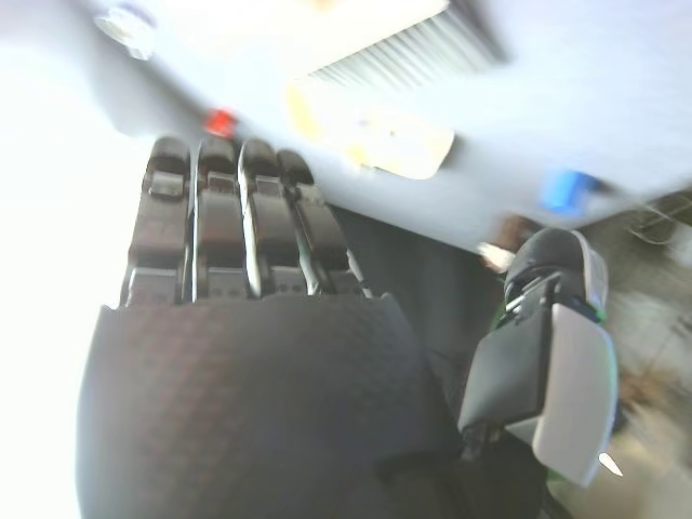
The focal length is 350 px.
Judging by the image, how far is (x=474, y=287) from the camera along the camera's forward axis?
70.6cm

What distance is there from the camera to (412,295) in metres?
0.705

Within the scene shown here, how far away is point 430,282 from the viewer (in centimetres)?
70.6
